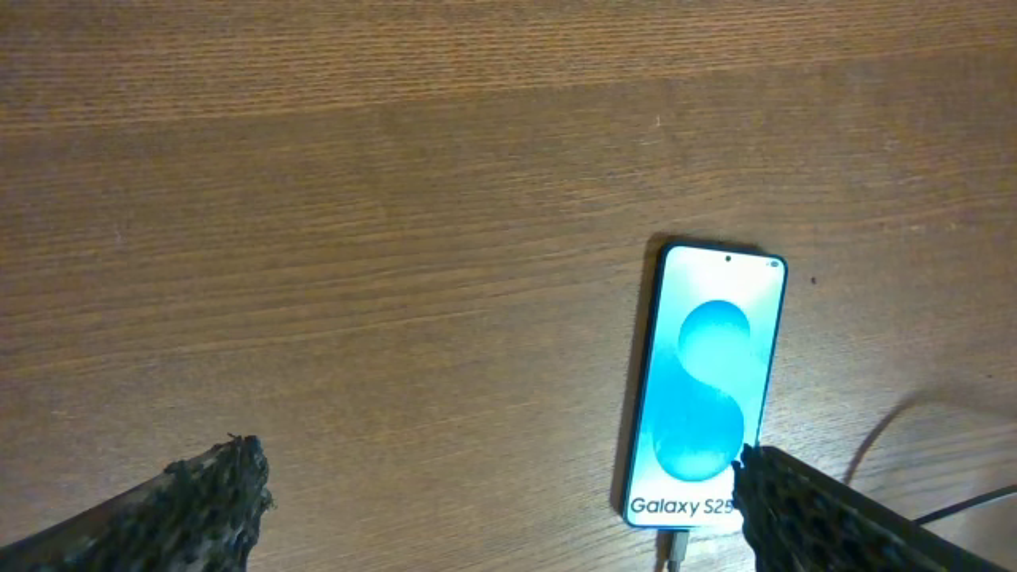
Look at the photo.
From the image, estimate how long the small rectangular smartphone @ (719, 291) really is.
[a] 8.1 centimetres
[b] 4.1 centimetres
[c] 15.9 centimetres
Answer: c
